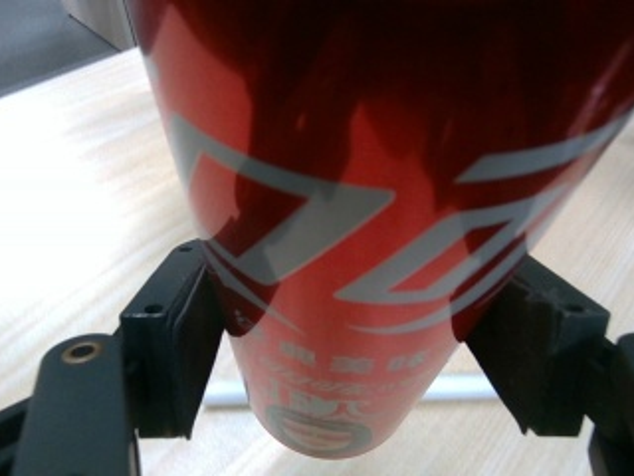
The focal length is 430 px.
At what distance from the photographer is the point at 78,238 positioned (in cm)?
27.5

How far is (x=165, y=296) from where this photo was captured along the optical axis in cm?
7.4

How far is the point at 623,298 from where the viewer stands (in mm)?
272

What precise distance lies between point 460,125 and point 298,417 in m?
0.072

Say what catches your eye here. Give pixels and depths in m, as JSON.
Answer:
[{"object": "white tube", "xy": [466, 389], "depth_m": 0.228}, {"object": "can", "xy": [365, 199], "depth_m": 0.045}]

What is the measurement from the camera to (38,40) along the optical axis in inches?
64.34

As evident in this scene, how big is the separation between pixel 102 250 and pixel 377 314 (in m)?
0.255

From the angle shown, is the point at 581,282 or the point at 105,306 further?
the point at 581,282

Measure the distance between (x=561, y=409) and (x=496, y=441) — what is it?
0.540ft

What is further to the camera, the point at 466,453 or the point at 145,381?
the point at 466,453

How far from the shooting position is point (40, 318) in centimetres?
23.9

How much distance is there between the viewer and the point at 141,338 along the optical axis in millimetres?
68

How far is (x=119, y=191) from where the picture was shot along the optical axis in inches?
11.97

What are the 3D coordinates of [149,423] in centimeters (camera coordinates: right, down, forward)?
(-2.9, 3.2, 7.2)

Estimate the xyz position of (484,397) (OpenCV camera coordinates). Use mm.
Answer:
(88, 84, 226)

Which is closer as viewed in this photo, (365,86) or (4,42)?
(365,86)

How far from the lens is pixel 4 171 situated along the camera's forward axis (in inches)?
12.19
